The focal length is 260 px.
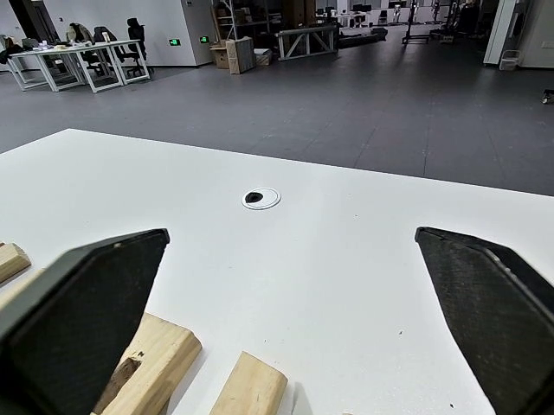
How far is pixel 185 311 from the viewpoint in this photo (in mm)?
247

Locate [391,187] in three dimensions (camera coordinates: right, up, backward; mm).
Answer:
(153, 49, -387)

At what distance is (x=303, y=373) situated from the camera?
197 mm

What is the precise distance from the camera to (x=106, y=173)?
50.5 centimetres

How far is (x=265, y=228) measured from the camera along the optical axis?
337mm

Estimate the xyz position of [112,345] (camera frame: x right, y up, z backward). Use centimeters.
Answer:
(-4.4, -3.2, -6.6)

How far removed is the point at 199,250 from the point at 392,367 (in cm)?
22.9

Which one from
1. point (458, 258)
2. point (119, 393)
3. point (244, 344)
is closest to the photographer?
point (458, 258)

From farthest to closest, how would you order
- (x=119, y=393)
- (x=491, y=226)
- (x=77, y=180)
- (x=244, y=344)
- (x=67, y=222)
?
(x=77, y=180), (x=67, y=222), (x=491, y=226), (x=244, y=344), (x=119, y=393)

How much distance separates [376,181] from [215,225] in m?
0.249

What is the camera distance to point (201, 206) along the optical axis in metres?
0.388

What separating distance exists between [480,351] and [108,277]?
9.6 cm

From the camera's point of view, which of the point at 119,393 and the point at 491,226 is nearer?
the point at 119,393

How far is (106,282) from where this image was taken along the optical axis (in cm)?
6.5

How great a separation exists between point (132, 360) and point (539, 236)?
1.340 feet

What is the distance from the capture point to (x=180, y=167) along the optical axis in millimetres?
501

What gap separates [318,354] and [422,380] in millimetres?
74

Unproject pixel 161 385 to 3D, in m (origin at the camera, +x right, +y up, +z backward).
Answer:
(-0.087, -0.113, -0.181)

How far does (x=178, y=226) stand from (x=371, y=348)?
27.3 cm

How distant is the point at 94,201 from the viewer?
42.5 cm

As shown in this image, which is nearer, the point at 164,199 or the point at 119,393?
the point at 119,393

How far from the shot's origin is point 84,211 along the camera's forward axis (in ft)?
1.323

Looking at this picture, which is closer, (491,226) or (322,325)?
(322,325)
